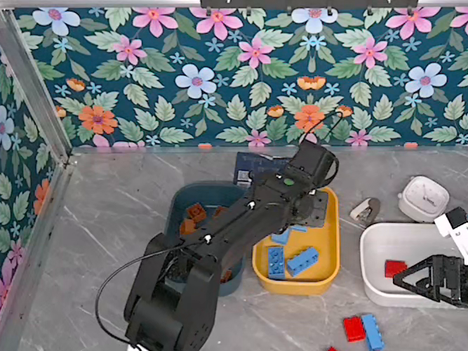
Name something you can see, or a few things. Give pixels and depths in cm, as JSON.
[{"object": "small grey clip", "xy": [365, 211], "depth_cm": 108.7}]
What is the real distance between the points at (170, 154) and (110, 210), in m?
0.200
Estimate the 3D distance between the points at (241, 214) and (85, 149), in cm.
74.8
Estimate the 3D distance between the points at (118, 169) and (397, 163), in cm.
65.0
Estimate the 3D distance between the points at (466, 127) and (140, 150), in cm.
78.7
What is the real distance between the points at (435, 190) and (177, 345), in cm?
71.1
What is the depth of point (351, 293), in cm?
98.5
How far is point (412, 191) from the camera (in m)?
1.102
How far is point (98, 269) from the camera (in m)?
1.016
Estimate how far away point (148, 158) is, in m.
1.210
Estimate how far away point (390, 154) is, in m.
1.219
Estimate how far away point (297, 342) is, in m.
0.927
